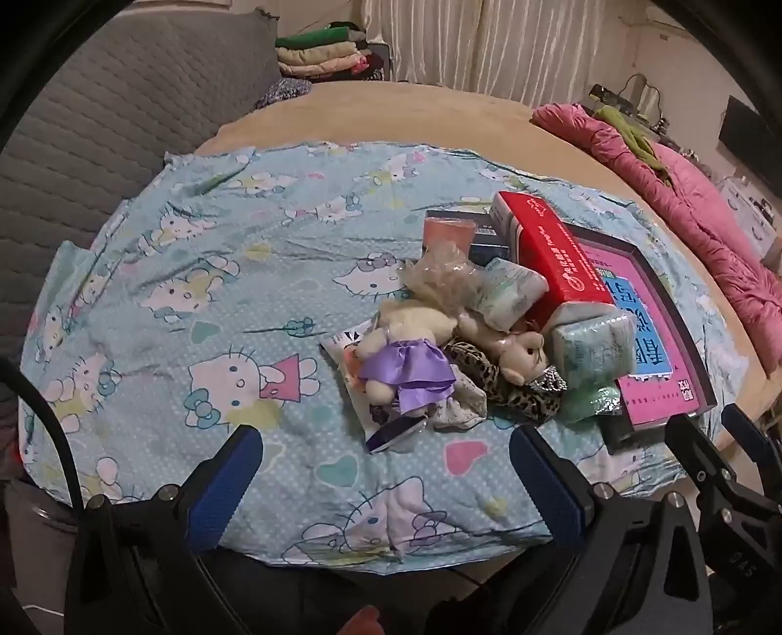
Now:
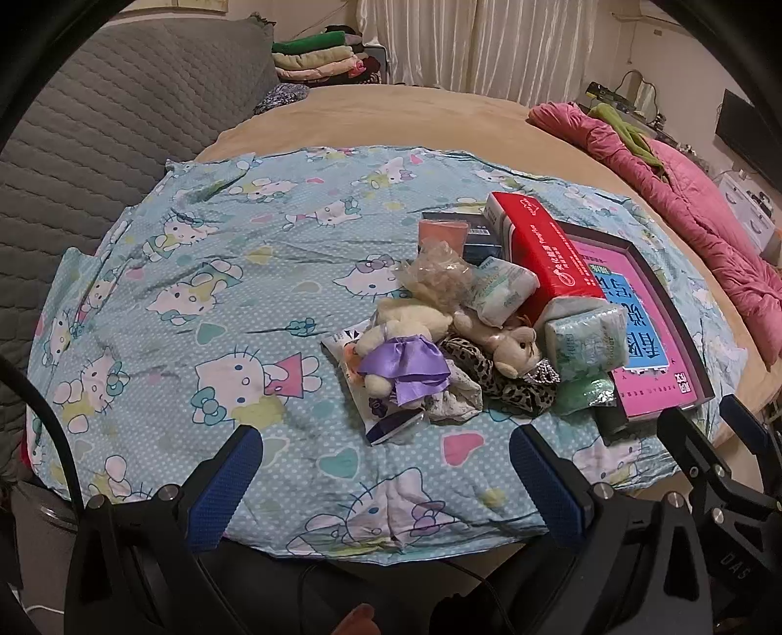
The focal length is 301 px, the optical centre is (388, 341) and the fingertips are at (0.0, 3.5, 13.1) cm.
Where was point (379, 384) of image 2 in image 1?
[381, 391]
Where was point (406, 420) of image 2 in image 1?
[408, 428]
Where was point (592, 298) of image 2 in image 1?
[601, 304]
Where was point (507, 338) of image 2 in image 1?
[514, 343]
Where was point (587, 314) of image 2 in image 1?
[597, 320]
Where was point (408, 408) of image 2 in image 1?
[411, 416]
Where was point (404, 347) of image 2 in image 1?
[408, 351]
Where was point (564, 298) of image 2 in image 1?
[573, 303]
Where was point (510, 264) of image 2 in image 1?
[518, 266]
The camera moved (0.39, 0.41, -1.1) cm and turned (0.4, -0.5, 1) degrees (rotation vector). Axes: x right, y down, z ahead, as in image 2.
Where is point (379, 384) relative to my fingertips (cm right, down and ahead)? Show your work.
Match in image 1: (381, 391)
Lens distortion: small
With the camera's turn undone = (381, 391) rotated by (-0.4, 0.5, -1) degrees = (385, 393)
Disparity in y = 393 − 384 = 9 px, too small to triangulate
Depth ≈ 20.1 cm
Right of the camera = (x − centre x) × depth ÷ focal length = (379 − 388) × 20.1 ÷ 301 = -0.6 cm
Down from the camera = (y − centre y) × depth ÷ focal length = (384 − 341) × 20.1 ÷ 301 = 2.9 cm
From the fingertips = (right, down, depth) − fingertips = (-0.6, 2.9, 20.1) − (0.0, 3.5, 13.1) = (-0.6, -0.6, 7.0) cm
Is that point where the fingertips would close? no
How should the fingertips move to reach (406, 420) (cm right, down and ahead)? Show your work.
Match in image 1: (408, 428)
Lens distortion: small
With the camera's turn undone = (408, 428) rotated by (-0.4, 0.5, -1) degrees = (412, 430)
Disparity in y = 430 − 420 = 10 px
Pixels from centre = 430 − 341 = 89 px
Depth = (focal length × move down − pixels from centre × move ahead) ÷ disparity = (301 × 0.41 − 89 × (-1.1)) ÷ 10 = (123.41 − (-97.9)) ÷ 10 = 221.31 ÷ 10 = 22.1 cm
Right of the camera ≈ 1.4 cm
Down from the camera ≈ 6.0 cm
From the fingertips = (right, down, depth) − fingertips = (1.4, 6.0, 22.1) − (0.0, 3.5, 13.1) = (1.4, 2.5, 9.0) cm
Is that point where the fingertips would close? no
